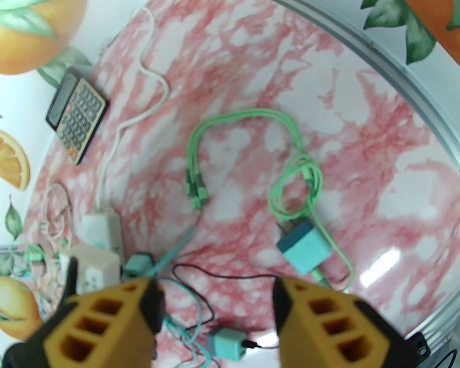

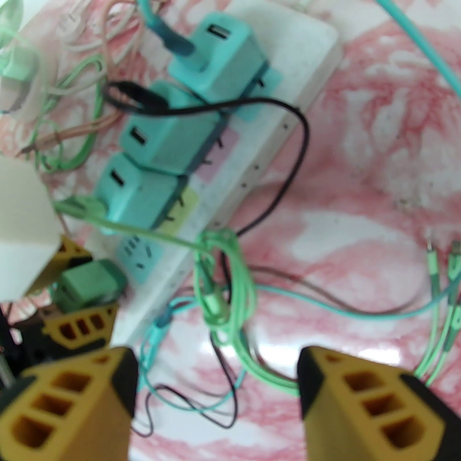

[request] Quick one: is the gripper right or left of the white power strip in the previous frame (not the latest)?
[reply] right
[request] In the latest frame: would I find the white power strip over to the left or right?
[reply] right
